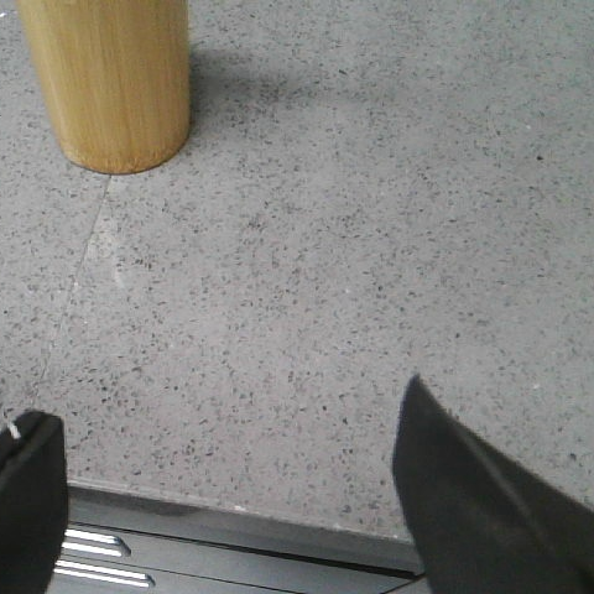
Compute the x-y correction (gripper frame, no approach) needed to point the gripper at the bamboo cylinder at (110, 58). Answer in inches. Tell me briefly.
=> Go 2.0 inches to the left and 2.7 inches up.
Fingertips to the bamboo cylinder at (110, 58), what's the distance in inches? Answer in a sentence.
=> Right now, the bamboo cylinder at (110, 58) is 8.5 inches from the gripper tips.
